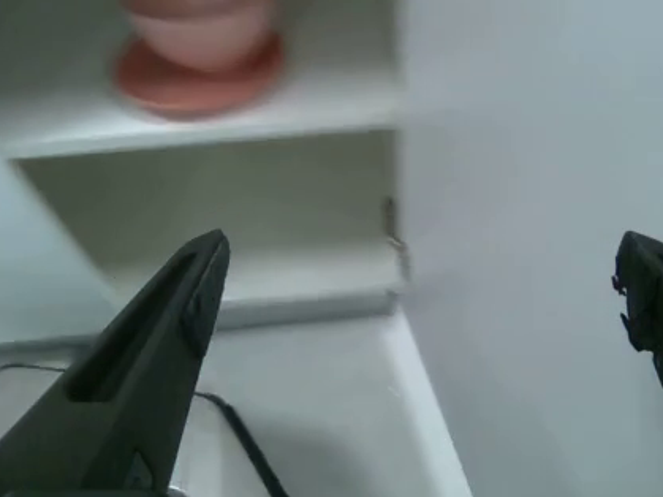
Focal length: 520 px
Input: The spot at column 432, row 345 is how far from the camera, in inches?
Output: Roughly 22.1 in.
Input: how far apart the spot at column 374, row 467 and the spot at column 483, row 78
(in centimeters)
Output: Roughly 54.0 cm.
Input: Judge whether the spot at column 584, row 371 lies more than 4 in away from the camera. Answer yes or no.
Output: Yes.
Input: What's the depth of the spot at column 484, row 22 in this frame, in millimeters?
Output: Roughly 260 mm.
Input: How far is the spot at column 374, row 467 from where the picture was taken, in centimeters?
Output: Roughly 65.8 cm.
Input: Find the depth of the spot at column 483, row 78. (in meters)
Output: Roughly 0.278 m.
